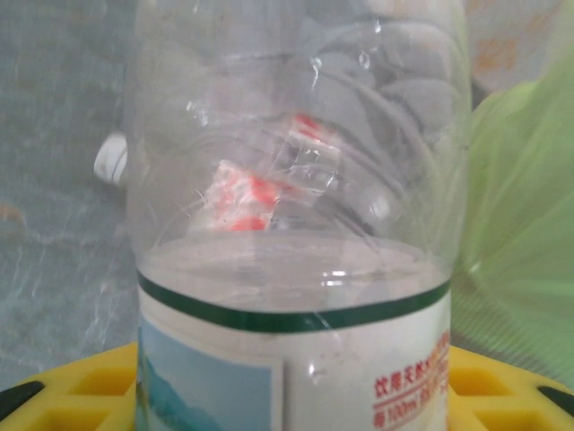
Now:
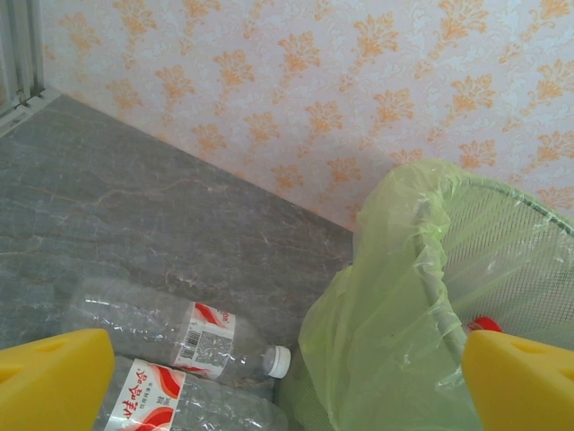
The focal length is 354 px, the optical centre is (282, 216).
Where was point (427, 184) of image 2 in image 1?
out of view
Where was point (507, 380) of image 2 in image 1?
on the gripper
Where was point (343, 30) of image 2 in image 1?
out of view
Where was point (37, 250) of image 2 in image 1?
[101, 19]
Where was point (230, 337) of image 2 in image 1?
[336, 156]
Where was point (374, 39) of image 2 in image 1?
out of view
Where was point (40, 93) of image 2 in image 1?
out of view
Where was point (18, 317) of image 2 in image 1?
[84, 93]
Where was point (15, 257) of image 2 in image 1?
[76, 21]
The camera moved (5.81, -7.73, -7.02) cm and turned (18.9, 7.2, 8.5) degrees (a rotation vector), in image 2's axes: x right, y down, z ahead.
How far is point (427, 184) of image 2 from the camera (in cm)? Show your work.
In image 1: out of view, so can't triangulate
Estimated depth ≈ 25.1 cm
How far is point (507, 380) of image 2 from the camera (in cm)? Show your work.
In image 1: it moves with the camera, so can't triangulate
Estimated depth ≈ 7.7 cm
